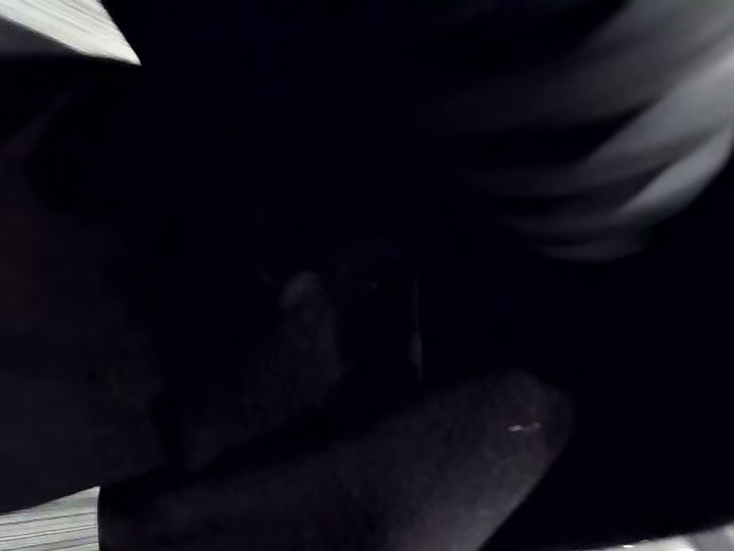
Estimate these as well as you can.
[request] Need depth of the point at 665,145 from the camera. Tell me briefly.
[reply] The distance from the camera to the point at 665,145 is 2.9 inches.
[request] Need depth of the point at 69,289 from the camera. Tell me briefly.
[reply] The distance from the camera to the point at 69,289 is 4.6 inches.
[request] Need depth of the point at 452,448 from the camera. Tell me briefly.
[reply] The distance from the camera to the point at 452,448 is 2.5 inches.
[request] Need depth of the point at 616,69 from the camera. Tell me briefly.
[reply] The distance from the camera to the point at 616,69 is 2.4 inches.
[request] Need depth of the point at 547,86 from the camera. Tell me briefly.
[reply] The distance from the camera to the point at 547,86 is 2.6 inches.
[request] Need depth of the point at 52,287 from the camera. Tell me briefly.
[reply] The distance from the camera to the point at 52,287 is 4.5 inches.
